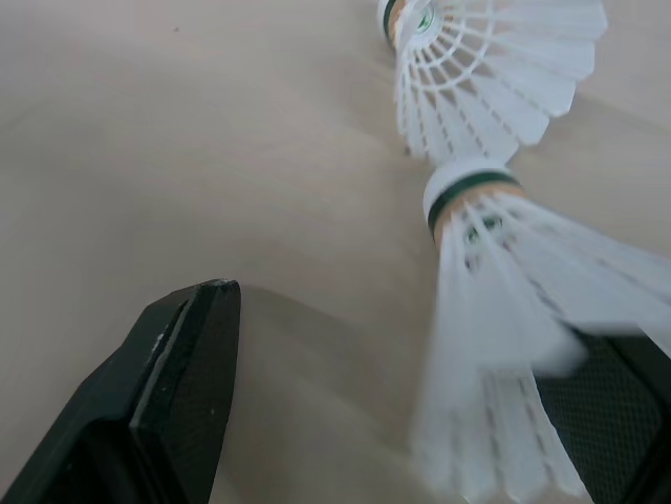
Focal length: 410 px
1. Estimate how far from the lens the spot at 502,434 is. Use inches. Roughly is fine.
3
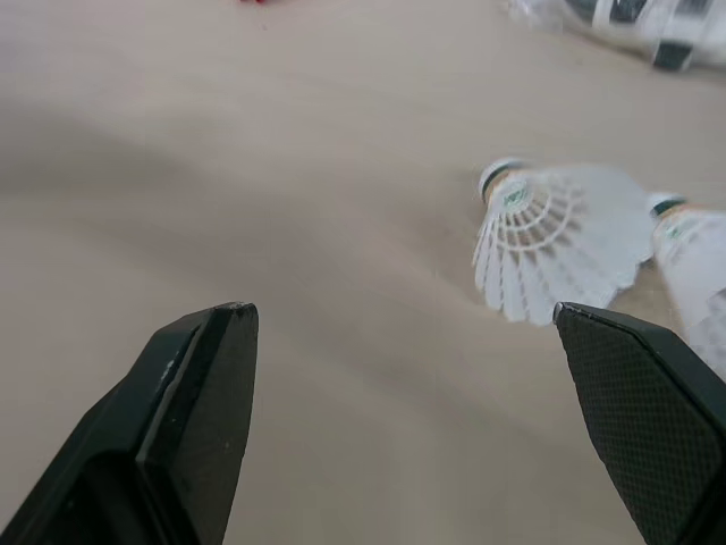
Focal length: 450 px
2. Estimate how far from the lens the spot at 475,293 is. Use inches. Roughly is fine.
7
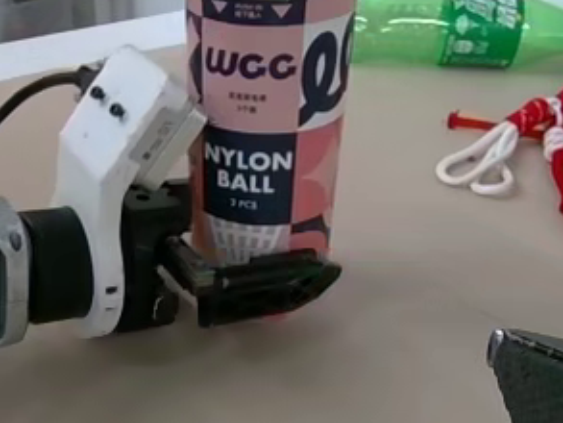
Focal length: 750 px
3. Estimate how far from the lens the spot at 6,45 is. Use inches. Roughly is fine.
28
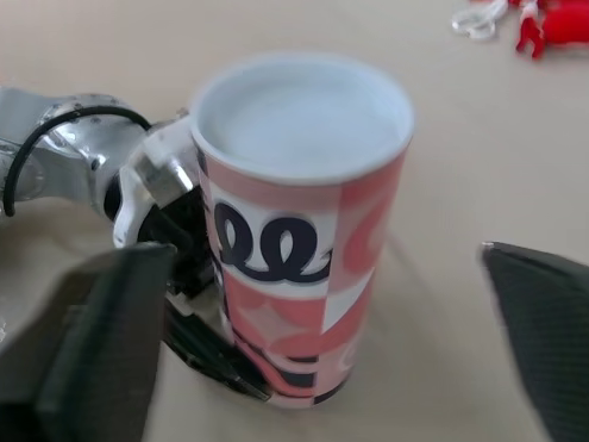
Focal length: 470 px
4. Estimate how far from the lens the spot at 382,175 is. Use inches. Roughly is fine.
5
